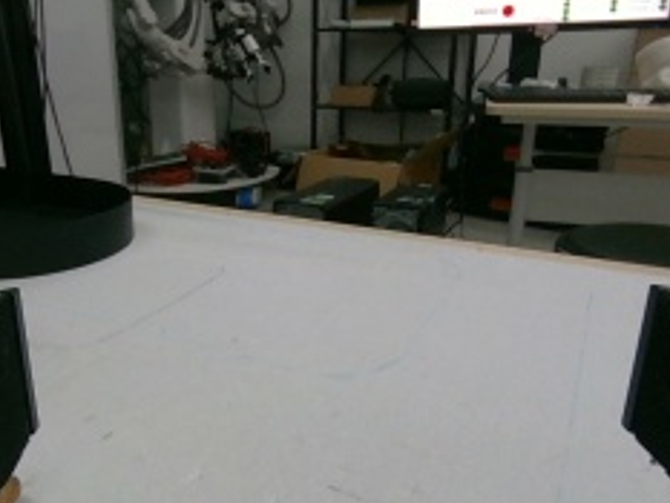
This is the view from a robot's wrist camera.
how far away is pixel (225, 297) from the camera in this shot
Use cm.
34 cm
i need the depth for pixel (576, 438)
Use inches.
9 in
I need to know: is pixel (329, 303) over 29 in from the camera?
No
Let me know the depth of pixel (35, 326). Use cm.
30 cm
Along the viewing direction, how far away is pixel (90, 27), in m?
2.08 m
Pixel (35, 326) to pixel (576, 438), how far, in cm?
25 cm
